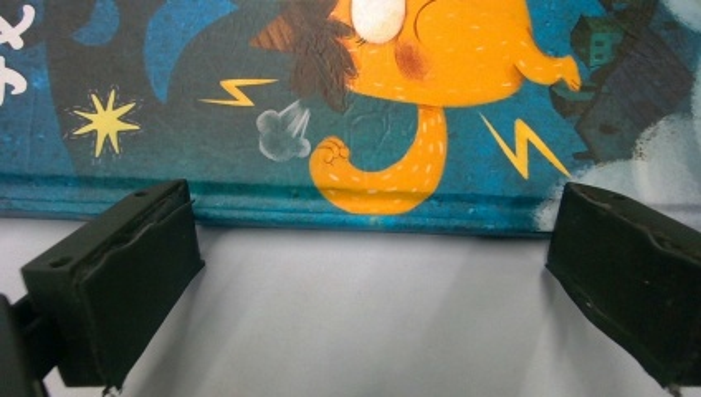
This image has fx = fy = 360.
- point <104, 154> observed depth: 0.087 m
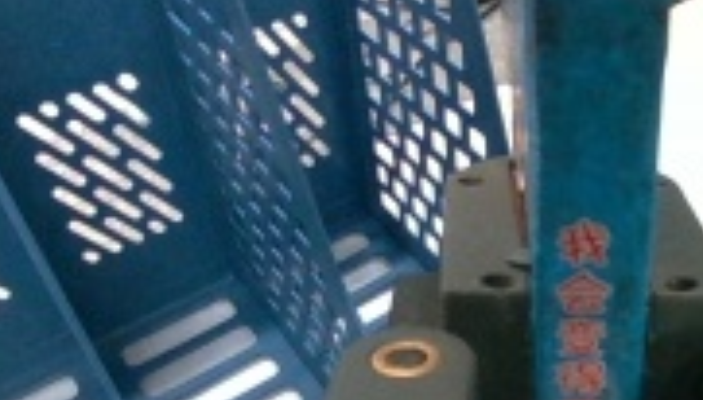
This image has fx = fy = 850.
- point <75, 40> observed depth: 0.363 m
